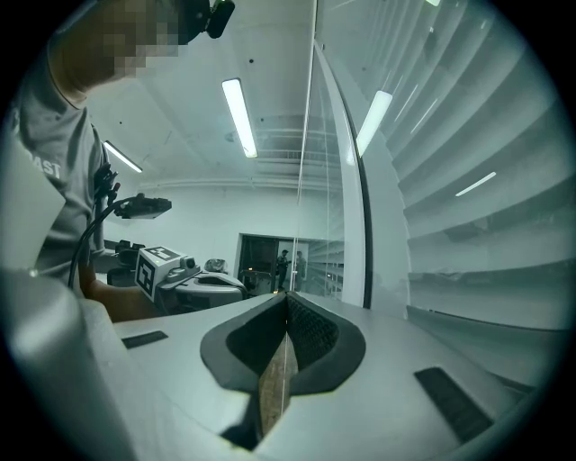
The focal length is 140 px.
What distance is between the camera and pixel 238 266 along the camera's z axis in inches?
117.66

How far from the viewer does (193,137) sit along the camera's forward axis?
240.7 centimetres

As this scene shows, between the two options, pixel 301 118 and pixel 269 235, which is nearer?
pixel 301 118

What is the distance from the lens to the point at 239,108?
1283 mm

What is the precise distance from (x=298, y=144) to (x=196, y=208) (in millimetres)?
2954

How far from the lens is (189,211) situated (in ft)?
10.369

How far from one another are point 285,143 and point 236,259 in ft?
8.888

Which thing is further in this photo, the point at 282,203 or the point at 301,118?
the point at 282,203

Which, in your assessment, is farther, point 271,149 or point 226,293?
point 271,149

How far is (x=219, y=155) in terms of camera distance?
2995 mm

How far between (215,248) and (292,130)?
2934 millimetres

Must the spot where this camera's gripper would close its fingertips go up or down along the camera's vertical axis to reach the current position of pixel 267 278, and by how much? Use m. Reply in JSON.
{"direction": "down", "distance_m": 1.178}

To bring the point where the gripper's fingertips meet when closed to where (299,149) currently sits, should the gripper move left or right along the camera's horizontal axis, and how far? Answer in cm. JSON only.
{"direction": "right", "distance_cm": 23.8}

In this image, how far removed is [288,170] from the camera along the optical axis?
9.461 feet

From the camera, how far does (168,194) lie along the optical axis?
3230 mm

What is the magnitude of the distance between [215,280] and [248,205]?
321.4 centimetres

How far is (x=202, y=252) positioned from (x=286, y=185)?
8.356ft

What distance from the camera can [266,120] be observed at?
7.597 ft

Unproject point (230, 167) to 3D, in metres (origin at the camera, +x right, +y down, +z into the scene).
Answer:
(-1.525, -1.589, 3.330)

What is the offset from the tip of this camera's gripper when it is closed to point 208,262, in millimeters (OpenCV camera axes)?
(-1143, 476, 1667)

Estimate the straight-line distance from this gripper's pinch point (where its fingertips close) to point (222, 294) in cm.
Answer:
11.3

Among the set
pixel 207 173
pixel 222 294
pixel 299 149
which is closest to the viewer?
pixel 222 294

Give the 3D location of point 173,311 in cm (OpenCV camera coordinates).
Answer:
(-17.6, 13.1, 15.1)

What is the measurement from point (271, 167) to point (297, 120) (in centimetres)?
111.1

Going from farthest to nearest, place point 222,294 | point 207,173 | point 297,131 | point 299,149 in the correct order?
point 207,173
point 299,149
point 297,131
point 222,294

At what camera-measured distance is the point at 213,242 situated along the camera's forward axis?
3.017 m

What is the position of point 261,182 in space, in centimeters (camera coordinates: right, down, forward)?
(-58.8, -98.5, 294.5)
